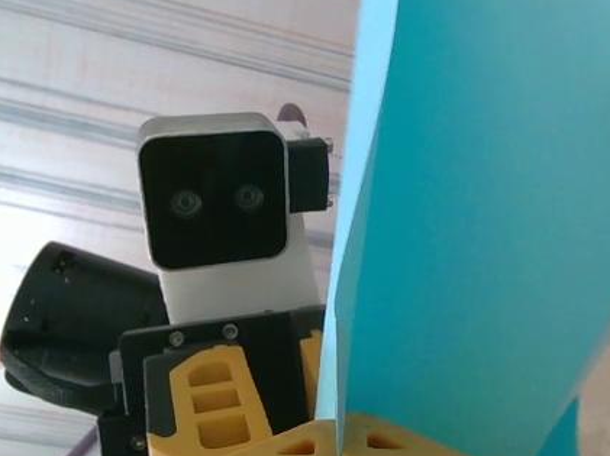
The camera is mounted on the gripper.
Out of the surface at [154, 6] and the surface at [45, 440], the one further from the camera is the surface at [45, 440].
In this image, the depth of the surface at [562, 284] is roughly 9.7 cm.
The z-distance from the camera to the surface at [290, 326] is 17.2 cm.
The distance from the camera to the surface at [290, 332] is 17.3 cm.
The surface at [290, 332] and the surface at [45, 440] are 74.7 cm apart.
